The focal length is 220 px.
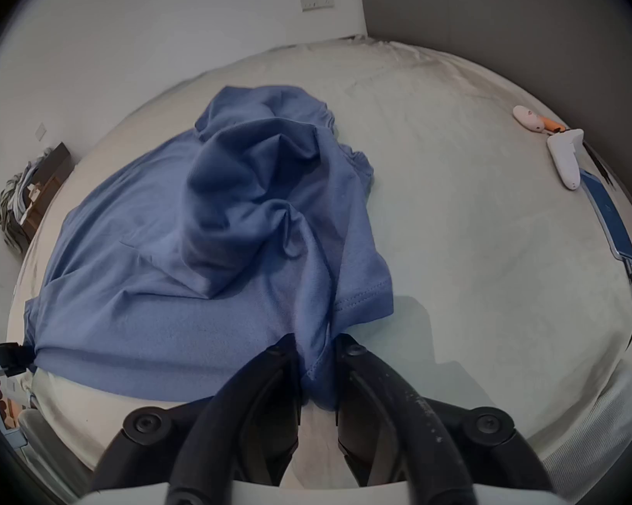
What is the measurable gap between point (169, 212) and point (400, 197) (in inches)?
8.67

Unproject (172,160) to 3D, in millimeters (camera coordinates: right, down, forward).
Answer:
(-203, -126, 248)

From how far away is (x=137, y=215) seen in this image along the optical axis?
20.4 cm

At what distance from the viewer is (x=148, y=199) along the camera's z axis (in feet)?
0.71

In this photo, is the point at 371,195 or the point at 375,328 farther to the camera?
the point at 371,195

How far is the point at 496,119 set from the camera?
0.638 ft

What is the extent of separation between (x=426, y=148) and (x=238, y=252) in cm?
19.0

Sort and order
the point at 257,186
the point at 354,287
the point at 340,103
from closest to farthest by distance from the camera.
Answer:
the point at 354,287
the point at 257,186
the point at 340,103

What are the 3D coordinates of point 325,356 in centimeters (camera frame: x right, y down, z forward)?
(0.4, 4.6, 8.9)

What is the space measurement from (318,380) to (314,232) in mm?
91

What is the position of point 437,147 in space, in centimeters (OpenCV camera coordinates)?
(11.8, -10.2, 17.6)

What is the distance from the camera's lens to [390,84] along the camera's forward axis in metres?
0.28

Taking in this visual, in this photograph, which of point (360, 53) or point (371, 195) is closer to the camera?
point (371, 195)

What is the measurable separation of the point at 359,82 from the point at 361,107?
0.396 ft

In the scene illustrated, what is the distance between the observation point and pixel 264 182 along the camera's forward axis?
164mm

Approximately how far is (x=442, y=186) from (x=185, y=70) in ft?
4.70

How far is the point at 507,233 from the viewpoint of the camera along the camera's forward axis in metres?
0.12

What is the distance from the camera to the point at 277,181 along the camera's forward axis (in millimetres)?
176

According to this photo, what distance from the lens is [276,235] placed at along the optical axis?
0.15 m

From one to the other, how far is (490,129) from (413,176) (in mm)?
163

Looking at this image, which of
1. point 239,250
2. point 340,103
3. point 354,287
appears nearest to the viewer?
point 354,287

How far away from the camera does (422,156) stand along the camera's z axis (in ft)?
0.56

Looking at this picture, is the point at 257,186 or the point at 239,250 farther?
the point at 257,186
